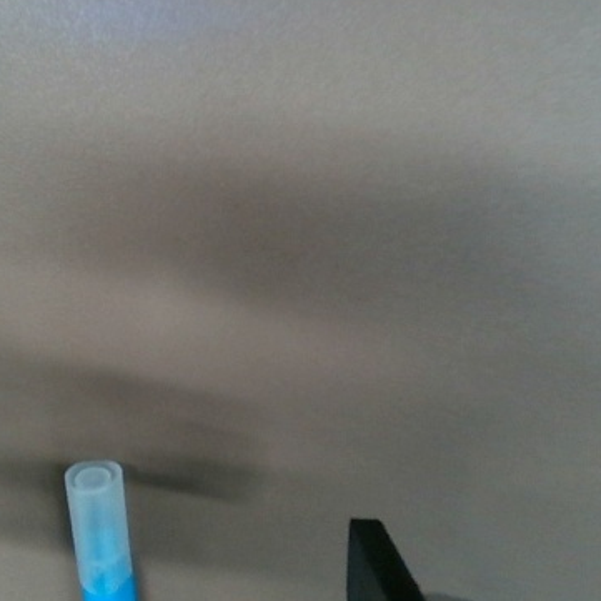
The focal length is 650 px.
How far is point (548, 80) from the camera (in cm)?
14.0
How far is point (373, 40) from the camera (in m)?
0.137
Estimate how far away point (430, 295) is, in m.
0.157
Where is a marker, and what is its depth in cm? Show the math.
Pixel: (92, 481)
Opposite edges: (80, 583), (134, 576)
Apparent size = sqrt((134 - 80)^2 + (583 - 576)^2) = 54 px
Physical size ≈ 1.5 cm
Distance from the camera = focal length * physical size / apparent size = 650 * 1.5 / 54 = 18.1 cm
